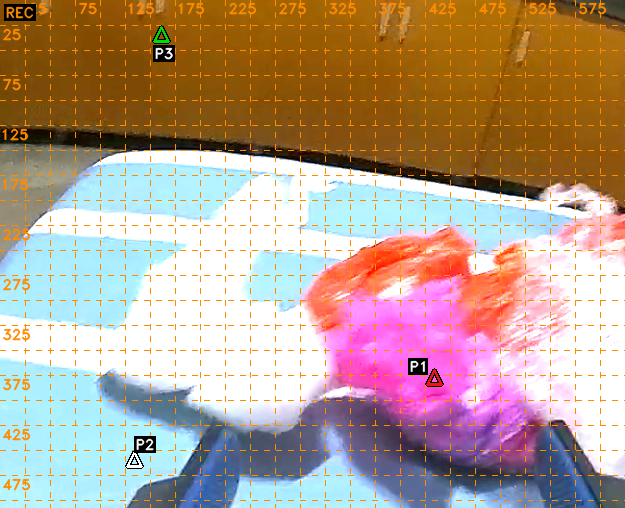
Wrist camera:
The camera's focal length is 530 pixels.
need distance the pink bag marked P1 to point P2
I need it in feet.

0.4

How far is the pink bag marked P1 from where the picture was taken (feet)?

0.7

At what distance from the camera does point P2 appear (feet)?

0.7

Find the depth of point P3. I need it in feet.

5.1

